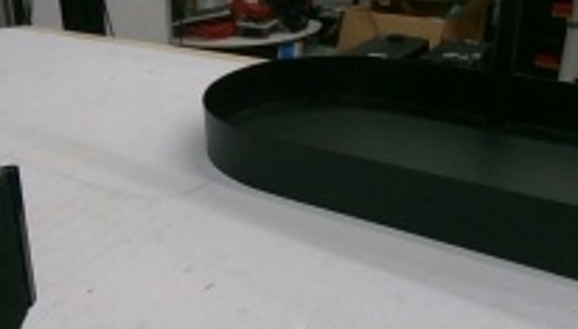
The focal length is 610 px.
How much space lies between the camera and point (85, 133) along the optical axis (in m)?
0.373

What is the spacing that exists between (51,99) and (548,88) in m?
0.332

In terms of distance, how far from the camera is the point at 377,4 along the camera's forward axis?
2850 mm

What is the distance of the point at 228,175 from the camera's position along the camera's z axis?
1.031 ft

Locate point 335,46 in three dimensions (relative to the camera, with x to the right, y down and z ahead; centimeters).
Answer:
(24.4, -63.5, 331.5)

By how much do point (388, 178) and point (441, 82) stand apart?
0.152m

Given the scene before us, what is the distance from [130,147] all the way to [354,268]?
170 millimetres

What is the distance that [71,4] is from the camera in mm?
1450

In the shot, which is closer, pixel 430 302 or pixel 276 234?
pixel 430 302

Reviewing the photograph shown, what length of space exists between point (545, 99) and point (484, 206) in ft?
0.495

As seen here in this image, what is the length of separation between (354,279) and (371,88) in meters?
0.201

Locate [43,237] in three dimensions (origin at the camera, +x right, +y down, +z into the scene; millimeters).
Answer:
(-107, 32, 258)

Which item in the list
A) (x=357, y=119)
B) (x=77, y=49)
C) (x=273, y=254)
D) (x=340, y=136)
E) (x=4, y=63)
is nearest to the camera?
(x=273, y=254)

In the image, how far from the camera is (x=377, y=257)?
9.71 inches

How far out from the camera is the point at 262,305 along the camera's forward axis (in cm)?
21.8

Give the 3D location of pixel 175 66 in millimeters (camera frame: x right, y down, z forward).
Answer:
(-98, -84, 518)

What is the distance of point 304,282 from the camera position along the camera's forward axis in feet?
0.755

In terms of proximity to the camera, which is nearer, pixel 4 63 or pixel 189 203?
pixel 189 203

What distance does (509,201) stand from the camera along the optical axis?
0.770 feet

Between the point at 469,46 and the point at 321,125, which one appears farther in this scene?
the point at 469,46

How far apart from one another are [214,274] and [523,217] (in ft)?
0.388

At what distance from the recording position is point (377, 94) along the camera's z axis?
16.05 inches

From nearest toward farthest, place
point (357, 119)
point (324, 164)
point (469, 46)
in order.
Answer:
point (324, 164) < point (357, 119) < point (469, 46)
